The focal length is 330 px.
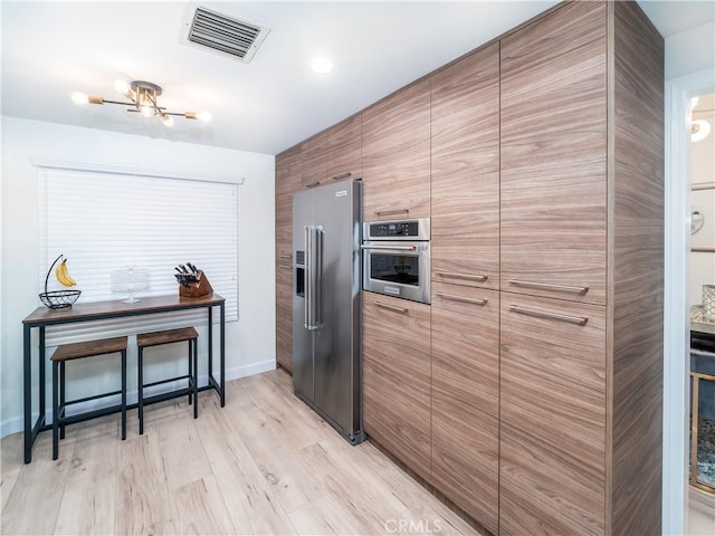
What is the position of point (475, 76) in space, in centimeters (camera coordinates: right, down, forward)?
(58, -94, 163)

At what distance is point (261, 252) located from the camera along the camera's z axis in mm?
3729

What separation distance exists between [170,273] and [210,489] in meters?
1.99

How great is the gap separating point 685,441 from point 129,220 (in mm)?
4086

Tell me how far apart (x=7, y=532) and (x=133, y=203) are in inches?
92.0

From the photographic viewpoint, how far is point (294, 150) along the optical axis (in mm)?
3330

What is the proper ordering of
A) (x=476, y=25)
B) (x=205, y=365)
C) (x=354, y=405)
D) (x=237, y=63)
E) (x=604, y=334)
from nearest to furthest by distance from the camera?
(x=604, y=334), (x=476, y=25), (x=237, y=63), (x=354, y=405), (x=205, y=365)

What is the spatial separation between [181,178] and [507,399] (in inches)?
128

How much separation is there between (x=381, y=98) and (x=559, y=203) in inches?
54.7

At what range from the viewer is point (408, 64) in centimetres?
178

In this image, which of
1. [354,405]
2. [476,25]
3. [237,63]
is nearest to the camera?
[476,25]

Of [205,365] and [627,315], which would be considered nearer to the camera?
[627,315]

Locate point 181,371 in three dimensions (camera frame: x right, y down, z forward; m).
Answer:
(-1.73, 1.02, 3.26)

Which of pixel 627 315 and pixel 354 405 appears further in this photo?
pixel 354 405

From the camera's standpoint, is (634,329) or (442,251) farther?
(442,251)

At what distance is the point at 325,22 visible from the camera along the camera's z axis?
1.45 m

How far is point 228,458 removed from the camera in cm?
227

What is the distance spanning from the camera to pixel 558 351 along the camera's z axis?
133 centimetres

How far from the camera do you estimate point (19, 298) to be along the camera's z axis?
2.56m

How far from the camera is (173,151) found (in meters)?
3.16

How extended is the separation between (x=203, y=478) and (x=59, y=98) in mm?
2657

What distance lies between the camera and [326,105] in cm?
232

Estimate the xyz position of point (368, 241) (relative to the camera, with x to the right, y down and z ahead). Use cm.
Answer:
(7, -18, 231)
